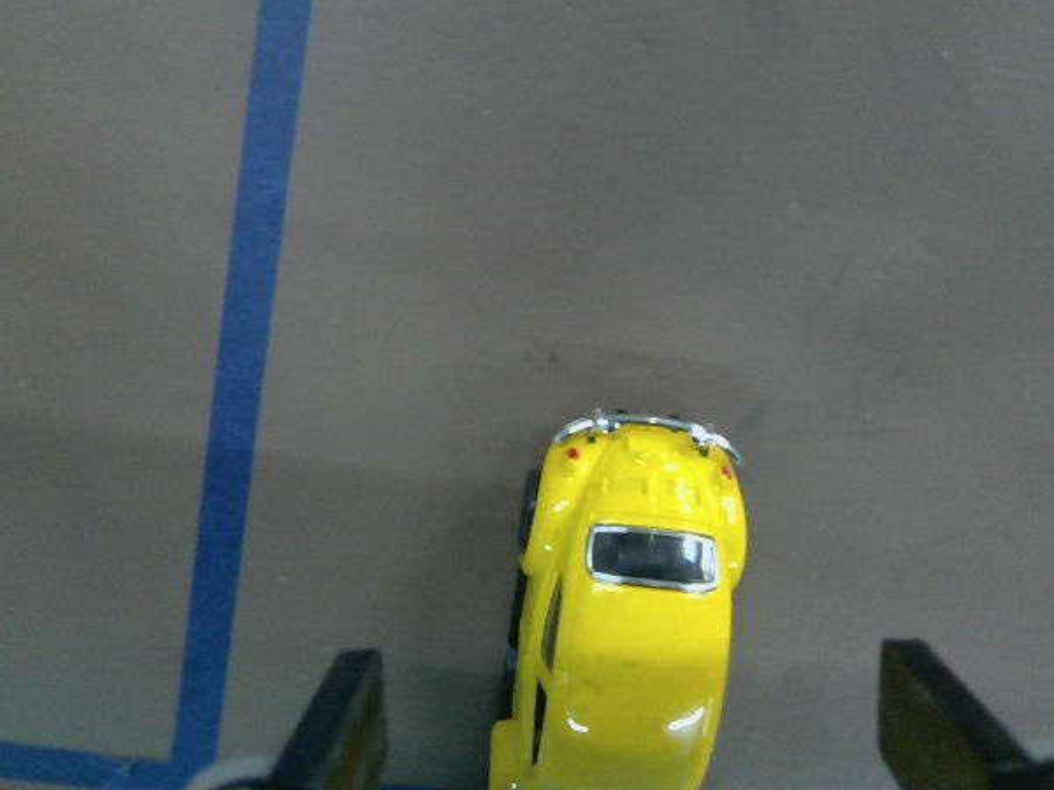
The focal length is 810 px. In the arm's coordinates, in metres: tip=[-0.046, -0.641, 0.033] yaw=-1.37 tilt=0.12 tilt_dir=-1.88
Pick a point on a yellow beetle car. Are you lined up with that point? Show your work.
Yellow beetle car: pixel (635, 536)
Where the gripper would land: (627, 668)
Gap right in the picture ≈ 0.001 m
Gap up in the picture ≈ 0.027 m
Picture right, in the arm's axes = (cos(yaw), sin(yaw)) = (cos(-1.37), sin(-1.37)) = (0.199, -0.980)
Picture up, in the arm's axes = (-sin(yaw), cos(yaw)) = (0.980, 0.199)
Move = gap right * picture right + gap up * picture up = 0.001 * (0.199, -0.980) + 0.027 * (0.980, 0.199) = (0.027, 0.004) m
New position = tip + move = (-0.046, -0.641) + (0.027, 0.004) = (-0.019, -0.637) m
Length of the move = sqrt(0.027^2 + 0.004^2) = 0.027 m
Lined up (within 0.02 m)? 0.027 >= 0.02, so no
